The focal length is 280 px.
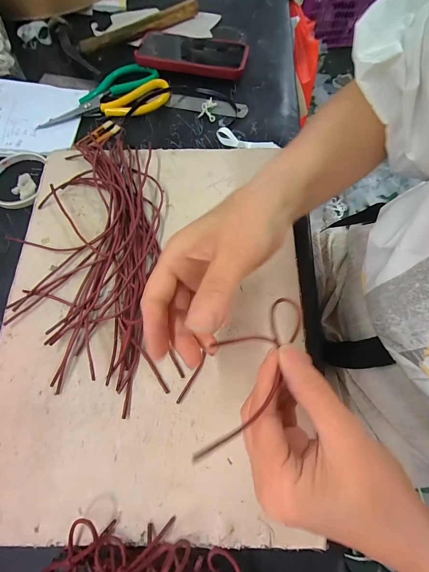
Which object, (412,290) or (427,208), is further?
(412,290)

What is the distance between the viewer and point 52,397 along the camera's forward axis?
25.4 cm

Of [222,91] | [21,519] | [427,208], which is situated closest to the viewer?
[427,208]

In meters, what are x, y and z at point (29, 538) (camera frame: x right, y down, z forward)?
(-0.144, 0.196, 0.218)

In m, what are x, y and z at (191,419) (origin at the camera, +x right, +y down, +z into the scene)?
(-0.020, 0.115, 0.243)

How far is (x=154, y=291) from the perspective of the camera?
0.610 feet

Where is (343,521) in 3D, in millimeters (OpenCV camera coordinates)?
(62, 113, 135)

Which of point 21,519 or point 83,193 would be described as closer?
point 21,519

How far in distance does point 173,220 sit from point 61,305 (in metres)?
0.15

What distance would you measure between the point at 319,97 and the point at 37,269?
5.844 feet

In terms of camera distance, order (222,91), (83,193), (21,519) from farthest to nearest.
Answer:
(222,91) > (83,193) > (21,519)

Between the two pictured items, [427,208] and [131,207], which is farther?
[131,207]

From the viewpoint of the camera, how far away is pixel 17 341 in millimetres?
273

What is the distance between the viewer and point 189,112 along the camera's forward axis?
0.41 m

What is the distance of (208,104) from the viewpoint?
0.41m

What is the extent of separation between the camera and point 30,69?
18.00 inches

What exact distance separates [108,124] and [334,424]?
44.9 cm

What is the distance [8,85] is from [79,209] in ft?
0.92

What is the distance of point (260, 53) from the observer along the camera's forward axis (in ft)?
1.48

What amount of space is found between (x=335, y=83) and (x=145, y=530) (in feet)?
6.79

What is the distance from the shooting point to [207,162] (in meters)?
0.35

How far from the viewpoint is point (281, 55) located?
17.76 inches

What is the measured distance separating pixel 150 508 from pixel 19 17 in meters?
0.73
